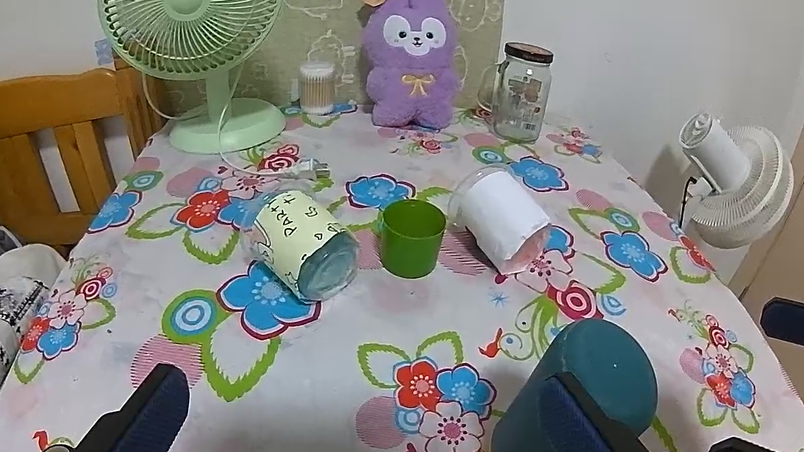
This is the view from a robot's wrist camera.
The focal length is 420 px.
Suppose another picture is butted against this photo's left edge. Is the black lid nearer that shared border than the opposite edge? no
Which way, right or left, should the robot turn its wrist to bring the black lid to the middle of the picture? right
